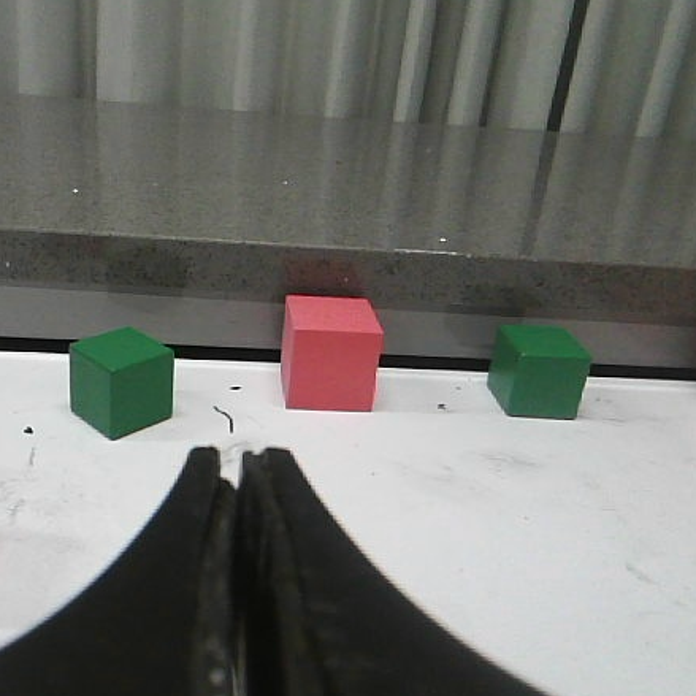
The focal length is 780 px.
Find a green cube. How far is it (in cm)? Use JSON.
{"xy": [122, 370], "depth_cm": 46.8}
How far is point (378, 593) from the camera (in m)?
0.08
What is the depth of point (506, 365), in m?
0.55
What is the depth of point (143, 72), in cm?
112.0
